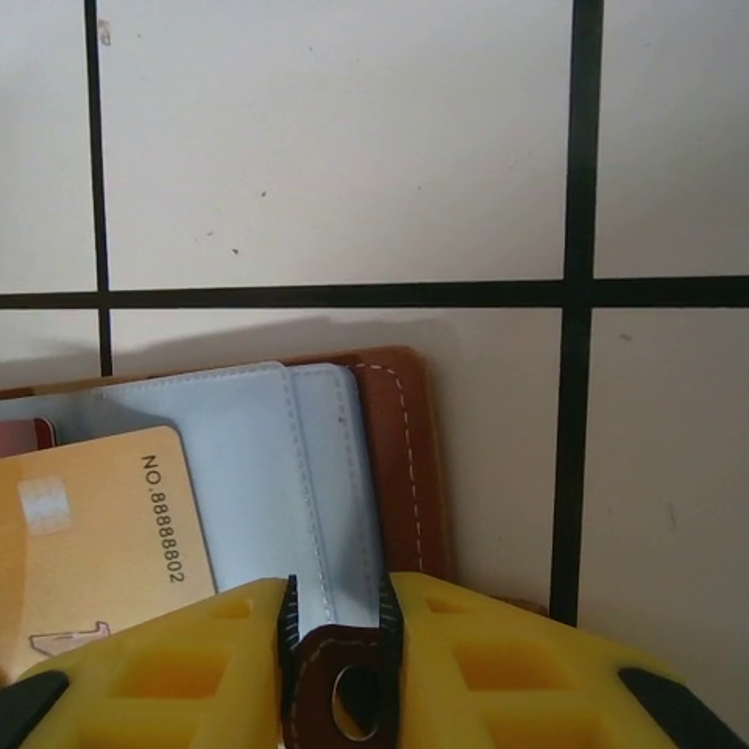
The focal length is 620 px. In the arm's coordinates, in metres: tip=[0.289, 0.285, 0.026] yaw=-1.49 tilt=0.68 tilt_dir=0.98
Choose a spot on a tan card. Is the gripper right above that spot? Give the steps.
Tan card: at (52, 550)
Going straight down, the gripper lands at: (340, 608)
Error right in the picture ≈ -0.056 m
Error up in the picture ≈ 0.002 m
Picture right, in the arm's axes = (cos(yaw), sin(yaw)) = (cos(-1.49), sin(-1.49)) = (0.081, -0.997)
Picture up, in the arm's axes = (-sin(yaw), cos(yaw)) = (0.997, 0.081)
Move = error right * picture right + error up * picture up = -0.056 * (0.081, -0.997) + 0.002 * (0.997, 0.081) = (-0.003, 0.056) m
New position = tip + move = (0.289, 0.285) + (-0.003, 0.056) = (0.286, 0.341) m
Length of the move = sqrt((-0.003)^2 + 0.056^2) = 0.056 m
Lined up (within 0.02 m)? 0.056 >= 0.02, so no
